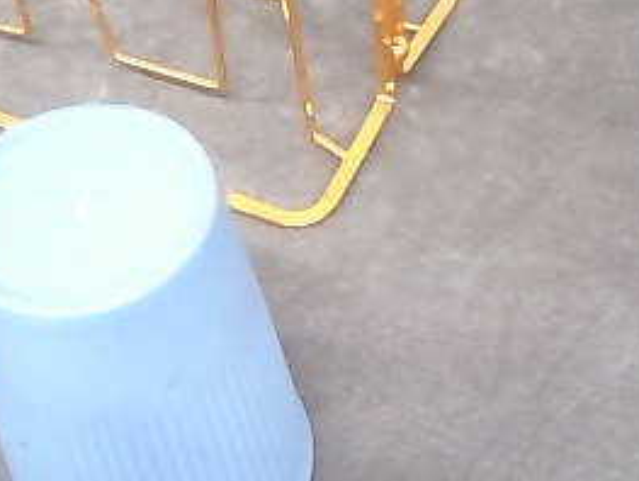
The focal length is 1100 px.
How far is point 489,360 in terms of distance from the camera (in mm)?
317

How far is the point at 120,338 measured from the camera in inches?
8.24

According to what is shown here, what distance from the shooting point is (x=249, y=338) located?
0.240 meters

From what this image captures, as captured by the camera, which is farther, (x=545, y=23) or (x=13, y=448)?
(x=545, y=23)

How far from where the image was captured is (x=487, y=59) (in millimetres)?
395

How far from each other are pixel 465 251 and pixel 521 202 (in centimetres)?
2.6

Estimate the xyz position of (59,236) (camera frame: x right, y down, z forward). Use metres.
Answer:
(-0.051, -0.001, 0.213)

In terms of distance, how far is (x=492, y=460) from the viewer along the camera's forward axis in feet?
0.973

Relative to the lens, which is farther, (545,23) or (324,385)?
(545,23)

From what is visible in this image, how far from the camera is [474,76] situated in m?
0.390

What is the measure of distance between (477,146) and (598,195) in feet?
0.137

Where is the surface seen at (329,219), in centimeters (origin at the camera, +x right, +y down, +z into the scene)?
(0.3, -0.6, 35.3)

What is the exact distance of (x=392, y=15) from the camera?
35.3 centimetres

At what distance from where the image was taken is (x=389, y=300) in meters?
0.332

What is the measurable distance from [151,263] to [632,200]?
0.631 ft

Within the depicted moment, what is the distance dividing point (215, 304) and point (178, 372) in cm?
1.6

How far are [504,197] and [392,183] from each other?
3.5 centimetres

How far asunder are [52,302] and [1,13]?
0.255 meters

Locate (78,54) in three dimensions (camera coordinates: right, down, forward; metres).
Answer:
(-0.089, -0.068, 0.410)

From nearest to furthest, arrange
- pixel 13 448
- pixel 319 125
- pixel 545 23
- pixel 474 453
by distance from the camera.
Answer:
pixel 13 448, pixel 474 453, pixel 319 125, pixel 545 23

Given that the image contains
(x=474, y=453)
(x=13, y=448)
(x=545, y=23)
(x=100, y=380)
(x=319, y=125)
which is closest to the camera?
(x=100, y=380)

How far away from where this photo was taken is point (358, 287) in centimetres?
33.6
